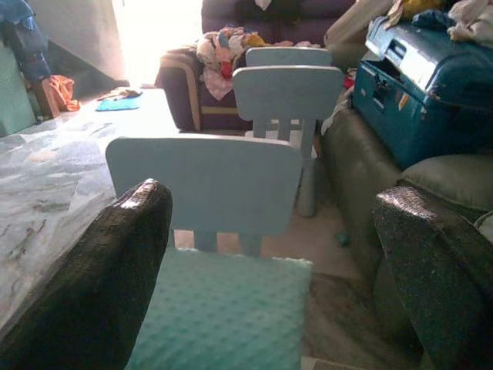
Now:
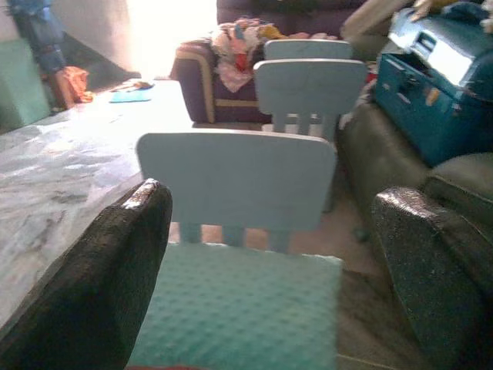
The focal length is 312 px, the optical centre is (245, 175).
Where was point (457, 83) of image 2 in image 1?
[424, 88]
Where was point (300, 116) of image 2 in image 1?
[281, 122]
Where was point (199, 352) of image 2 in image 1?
[161, 358]
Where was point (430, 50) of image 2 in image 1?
[402, 57]
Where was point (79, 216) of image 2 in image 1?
[61, 225]
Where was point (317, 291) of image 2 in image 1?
[284, 294]
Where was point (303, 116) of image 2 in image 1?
[285, 122]
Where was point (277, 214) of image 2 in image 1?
[248, 218]
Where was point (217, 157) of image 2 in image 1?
[186, 162]
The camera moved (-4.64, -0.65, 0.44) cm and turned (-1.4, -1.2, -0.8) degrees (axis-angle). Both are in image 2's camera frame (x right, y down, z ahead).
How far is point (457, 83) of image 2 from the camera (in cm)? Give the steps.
Same point in image 1: (424, 88)
Lens distortion: small
Corrected for the turn = (424, 88) rotated by (1.4, 1.2, 0.8) degrees = (435, 81)
Parallax in x = 435 - 457 = -22 px
Pixels from centre = 435 - 245 = 190 px
Depth = (focal length × move right - pixels from centre × move ahead) / parallax = (312 × (-4.64) - 190 × 0.44) / (-22) = (-1447.68 - 83.6) / (-22) = -1531.28 / (-22) = 69.6 cm
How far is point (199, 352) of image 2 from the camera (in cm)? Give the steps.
Same point in image 1: (161, 358)
Lens distortion: small
Corrected for the turn = (161, 358) rotated by (1.4, 1.2, 0.8) degrees = (167, 346)
Parallax in x = 167 - 199 = -32 px
Pixels from centre = 167 - 245 = -78 px
Depth = (focal length × move right - pixels from centre × move ahead) / parallax = (312 × (-4.64) - (-78) × 0.44) / (-32) = (-1447.68 - (-34.32)) / (-32) = -1413.36 / (-32) = 44.2 cm
